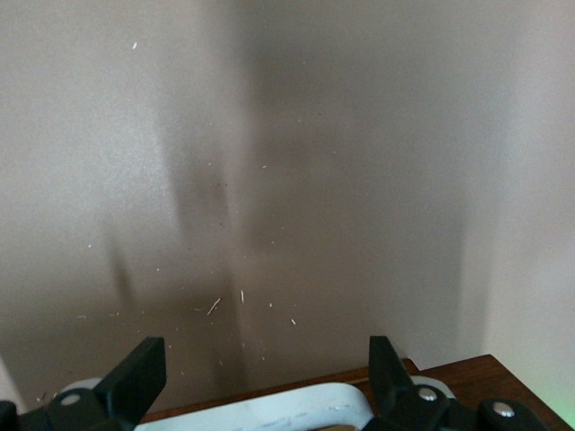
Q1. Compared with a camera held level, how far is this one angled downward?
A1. 70°.

